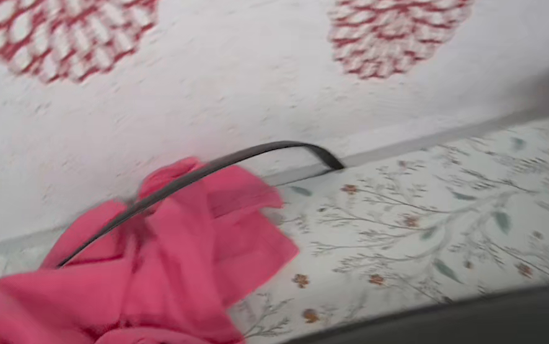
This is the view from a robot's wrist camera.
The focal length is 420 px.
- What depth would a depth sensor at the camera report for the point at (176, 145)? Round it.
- 51 cm
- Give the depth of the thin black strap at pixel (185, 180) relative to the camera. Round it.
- 45 cm
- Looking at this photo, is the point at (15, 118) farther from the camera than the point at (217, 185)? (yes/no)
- no
